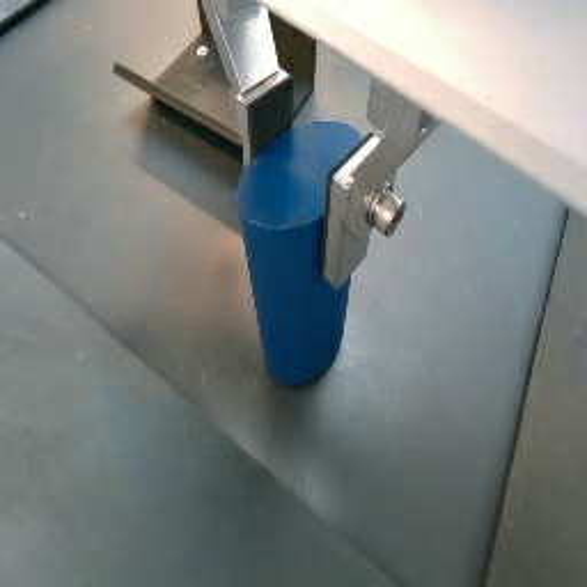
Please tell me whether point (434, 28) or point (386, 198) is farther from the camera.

point (386, 198)

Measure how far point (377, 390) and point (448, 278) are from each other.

roughly 8 centimetres

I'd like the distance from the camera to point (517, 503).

roughly 17 centimetres

